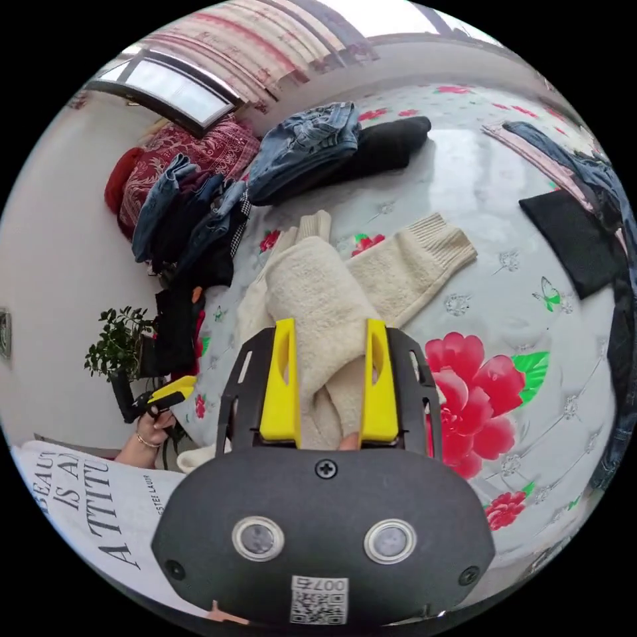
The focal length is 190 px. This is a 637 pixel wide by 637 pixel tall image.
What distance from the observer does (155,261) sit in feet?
1.604

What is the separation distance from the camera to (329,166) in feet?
1.100

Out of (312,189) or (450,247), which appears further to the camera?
(312,189)

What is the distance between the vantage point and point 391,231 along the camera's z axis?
28.0 centimetres

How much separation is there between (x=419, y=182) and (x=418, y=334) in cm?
30.1

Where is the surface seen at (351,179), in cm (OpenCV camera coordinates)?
(8.5, -35.1, 36.8)

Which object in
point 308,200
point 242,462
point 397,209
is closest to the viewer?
point 242,462

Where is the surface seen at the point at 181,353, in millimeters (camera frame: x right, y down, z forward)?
(-428, 94, 497)

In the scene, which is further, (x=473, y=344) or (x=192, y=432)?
(x=192, y=432)

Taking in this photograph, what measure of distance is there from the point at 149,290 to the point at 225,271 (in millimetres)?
952

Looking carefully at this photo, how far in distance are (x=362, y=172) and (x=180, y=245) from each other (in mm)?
588

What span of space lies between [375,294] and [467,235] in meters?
0.176

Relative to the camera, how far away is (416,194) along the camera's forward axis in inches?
10.54

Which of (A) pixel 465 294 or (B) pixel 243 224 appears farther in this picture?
(B) pixel 243 224

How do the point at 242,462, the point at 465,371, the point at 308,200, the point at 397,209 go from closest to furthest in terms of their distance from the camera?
the point at 242,462
the point at 465,371
the point at 397,209
the point at 308,200

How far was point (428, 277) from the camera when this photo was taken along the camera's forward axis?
215 mm

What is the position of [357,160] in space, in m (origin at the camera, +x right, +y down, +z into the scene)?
(0.090, -0.355, 0.308)

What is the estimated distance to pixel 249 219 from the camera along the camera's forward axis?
1.931 ft

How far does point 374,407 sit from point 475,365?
7.80 inches

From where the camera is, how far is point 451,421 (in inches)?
6.68

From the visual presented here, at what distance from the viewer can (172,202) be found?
0.364 m

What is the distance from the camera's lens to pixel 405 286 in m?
0.231

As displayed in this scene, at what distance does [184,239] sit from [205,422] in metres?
0.568
